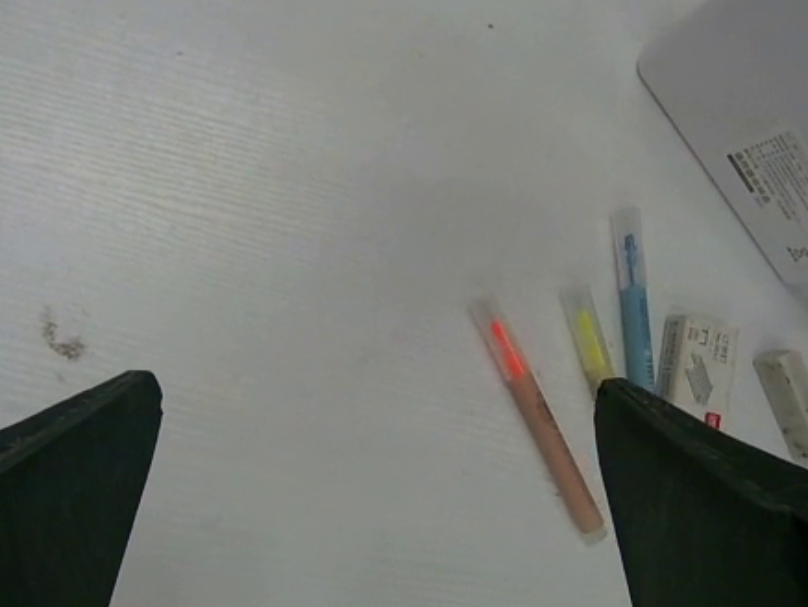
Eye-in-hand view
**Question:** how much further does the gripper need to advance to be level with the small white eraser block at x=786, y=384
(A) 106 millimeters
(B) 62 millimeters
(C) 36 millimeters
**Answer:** (A)

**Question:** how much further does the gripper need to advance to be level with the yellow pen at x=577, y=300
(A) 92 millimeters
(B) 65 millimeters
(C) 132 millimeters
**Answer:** (C)

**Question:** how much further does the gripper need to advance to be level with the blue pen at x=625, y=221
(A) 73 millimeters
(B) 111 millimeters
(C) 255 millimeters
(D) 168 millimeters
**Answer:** (D)

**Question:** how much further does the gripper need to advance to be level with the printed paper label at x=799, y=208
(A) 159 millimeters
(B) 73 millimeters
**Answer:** (A)

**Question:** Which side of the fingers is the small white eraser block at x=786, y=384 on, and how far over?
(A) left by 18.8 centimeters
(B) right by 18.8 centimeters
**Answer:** (B)

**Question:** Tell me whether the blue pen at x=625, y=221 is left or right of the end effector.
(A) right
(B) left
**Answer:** (A)

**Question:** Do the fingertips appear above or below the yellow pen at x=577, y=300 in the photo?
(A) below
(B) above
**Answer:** (A)

